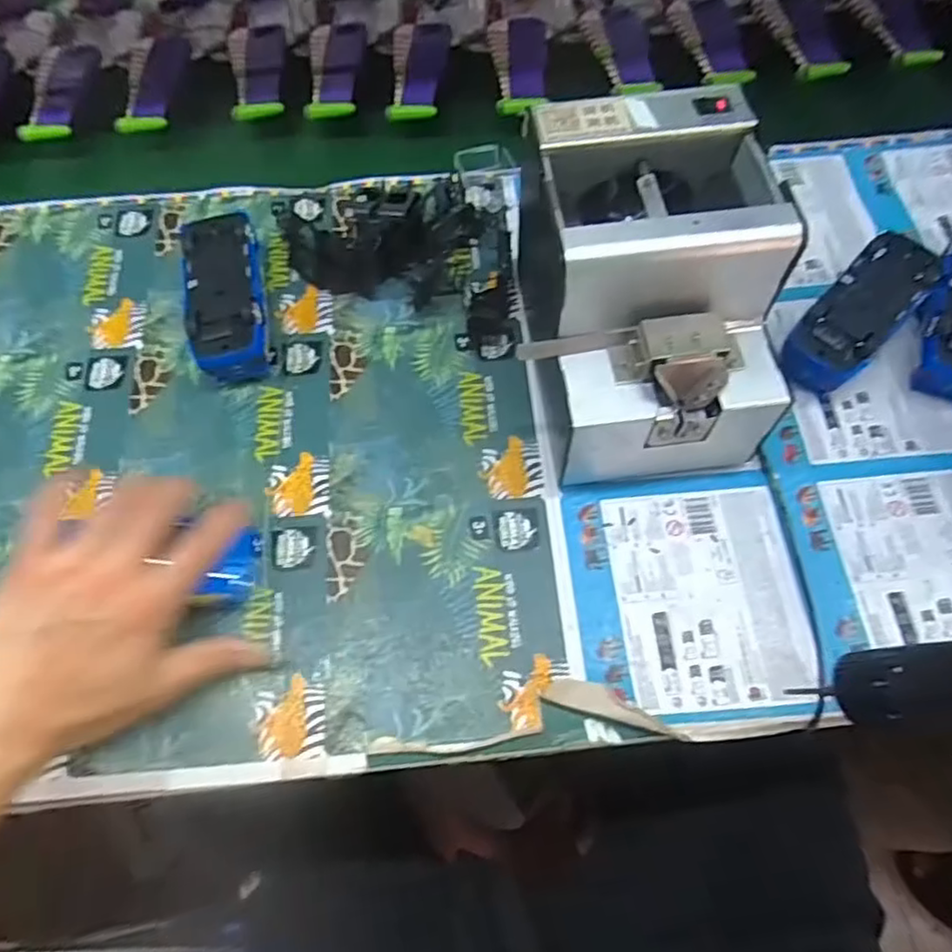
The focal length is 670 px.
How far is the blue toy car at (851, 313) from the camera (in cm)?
46.2
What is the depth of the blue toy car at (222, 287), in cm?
47.9
